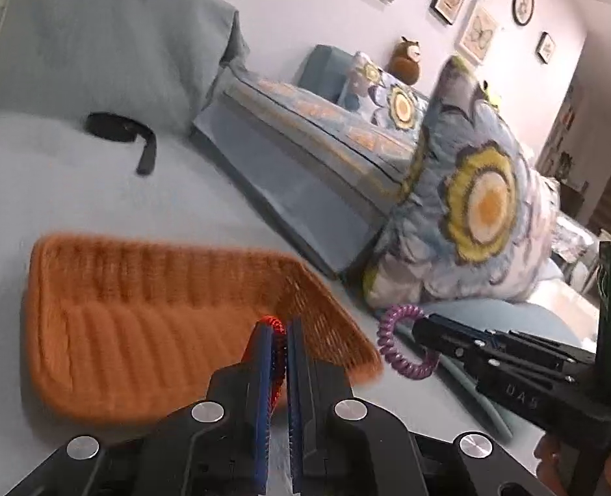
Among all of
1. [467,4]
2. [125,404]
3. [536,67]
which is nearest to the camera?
[125,404]

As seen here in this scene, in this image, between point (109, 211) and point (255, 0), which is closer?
point (109, 211)

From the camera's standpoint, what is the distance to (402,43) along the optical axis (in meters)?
1.609

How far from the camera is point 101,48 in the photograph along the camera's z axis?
858 mm

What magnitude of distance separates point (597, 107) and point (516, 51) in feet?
9.707

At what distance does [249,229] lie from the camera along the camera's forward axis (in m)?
0.696

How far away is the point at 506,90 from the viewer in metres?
2.255

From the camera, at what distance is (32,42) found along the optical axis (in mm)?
733

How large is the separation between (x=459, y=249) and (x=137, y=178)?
1.828 feet

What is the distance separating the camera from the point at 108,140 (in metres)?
0.816

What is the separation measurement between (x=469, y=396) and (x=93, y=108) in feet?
3.449

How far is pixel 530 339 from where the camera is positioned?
0.806ft

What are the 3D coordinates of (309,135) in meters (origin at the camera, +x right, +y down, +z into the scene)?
(0.010, -0.230, 0.800)

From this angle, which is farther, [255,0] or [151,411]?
[255,0]

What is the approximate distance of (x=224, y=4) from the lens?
1049 millimetres

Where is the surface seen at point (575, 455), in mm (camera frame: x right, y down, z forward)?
(163, 124, 174)

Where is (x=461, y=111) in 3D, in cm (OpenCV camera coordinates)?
(22.2, -18.9, 50.9)

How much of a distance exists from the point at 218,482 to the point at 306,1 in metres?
1.555

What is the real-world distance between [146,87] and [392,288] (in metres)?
0.853

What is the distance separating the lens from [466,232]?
0.545 m

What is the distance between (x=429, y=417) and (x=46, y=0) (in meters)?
1.185

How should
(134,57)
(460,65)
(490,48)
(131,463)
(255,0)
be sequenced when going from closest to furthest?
(131,463) → (460,65) → (134,57) → (255,0) → (490,48)

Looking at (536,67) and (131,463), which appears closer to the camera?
(131,463)
